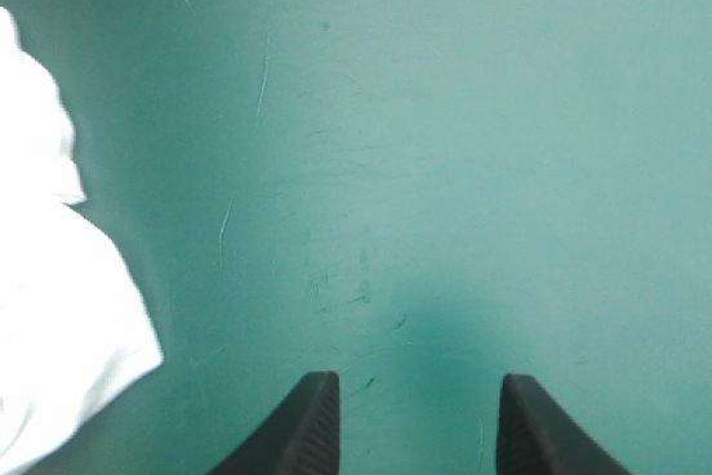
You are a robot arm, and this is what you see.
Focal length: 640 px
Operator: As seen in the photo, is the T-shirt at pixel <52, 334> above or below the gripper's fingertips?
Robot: Above.
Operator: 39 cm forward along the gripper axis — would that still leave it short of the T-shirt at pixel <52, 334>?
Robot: No.
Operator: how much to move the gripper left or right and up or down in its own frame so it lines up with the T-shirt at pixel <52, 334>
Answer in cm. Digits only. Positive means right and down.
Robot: [-16.8, 6.8]
